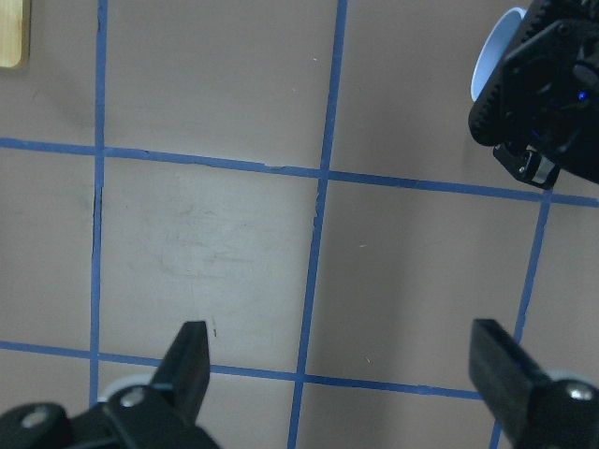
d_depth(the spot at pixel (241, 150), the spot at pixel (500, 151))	18.4cm
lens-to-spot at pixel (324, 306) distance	47.9cm
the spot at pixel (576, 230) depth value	46.6cm
